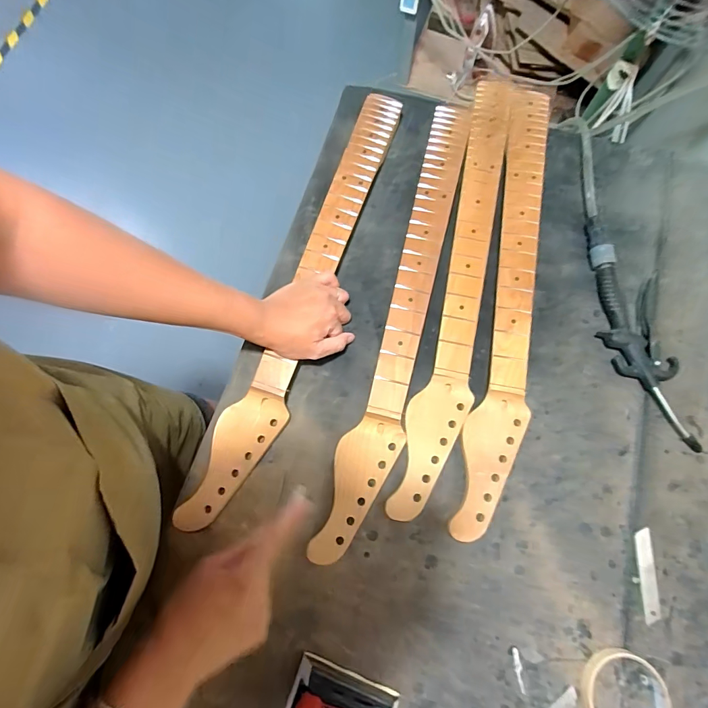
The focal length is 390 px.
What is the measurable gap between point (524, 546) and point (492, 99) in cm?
63.6

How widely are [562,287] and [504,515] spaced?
0.314 m

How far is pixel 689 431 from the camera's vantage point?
0.477 meters

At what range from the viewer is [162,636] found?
31.4 cm

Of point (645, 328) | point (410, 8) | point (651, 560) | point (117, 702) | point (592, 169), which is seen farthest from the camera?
point (410, 8)

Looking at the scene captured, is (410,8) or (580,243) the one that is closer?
(580,243)

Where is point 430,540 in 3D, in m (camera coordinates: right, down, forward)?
(0.089, 0.217, 0.451)

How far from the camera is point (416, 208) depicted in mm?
546

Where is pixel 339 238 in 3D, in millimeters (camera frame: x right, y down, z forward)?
(-19, -157, 533)

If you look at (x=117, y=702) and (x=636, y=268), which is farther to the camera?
(x=636, y=268)

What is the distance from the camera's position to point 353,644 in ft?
1.388

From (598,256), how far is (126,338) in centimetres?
92.9

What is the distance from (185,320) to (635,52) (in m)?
1.118

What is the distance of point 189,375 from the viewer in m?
0.921

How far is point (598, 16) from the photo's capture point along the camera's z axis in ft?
4.226

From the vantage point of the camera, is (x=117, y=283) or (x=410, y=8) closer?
(x=117, y=283)

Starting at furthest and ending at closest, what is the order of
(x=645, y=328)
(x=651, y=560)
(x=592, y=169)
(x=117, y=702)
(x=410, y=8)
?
(x=410, y=8), (x=592, y=169), (x=645, y=328), (x=651, y=560), (x=117, y=702)

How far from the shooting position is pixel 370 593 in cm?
43.7

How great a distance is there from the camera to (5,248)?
0.891 ft

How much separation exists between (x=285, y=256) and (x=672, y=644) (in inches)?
25.54

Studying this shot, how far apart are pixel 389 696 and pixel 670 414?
462 millimetres

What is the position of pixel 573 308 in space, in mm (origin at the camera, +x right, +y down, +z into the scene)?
(299, -63, 530)

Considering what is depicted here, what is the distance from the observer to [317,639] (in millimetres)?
428
